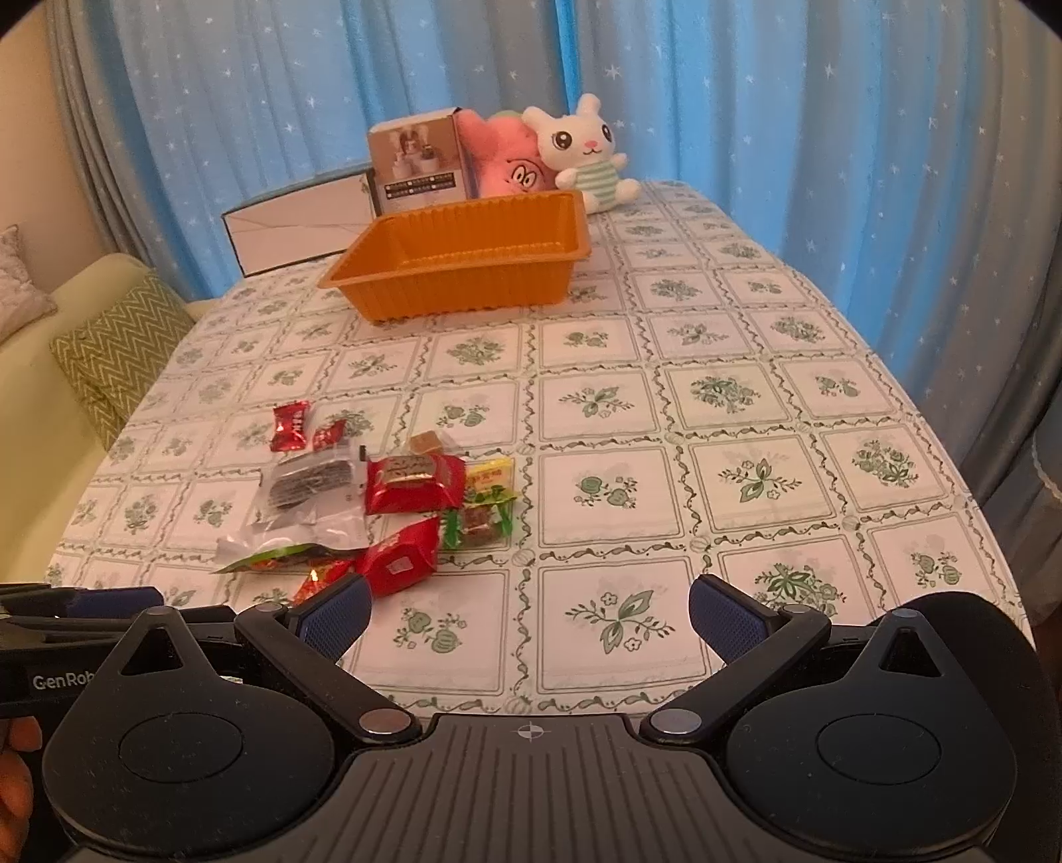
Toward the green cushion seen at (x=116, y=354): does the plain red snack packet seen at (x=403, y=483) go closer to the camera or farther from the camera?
Farther.

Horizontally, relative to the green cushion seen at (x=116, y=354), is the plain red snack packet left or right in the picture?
Right.

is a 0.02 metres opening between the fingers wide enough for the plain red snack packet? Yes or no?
No.

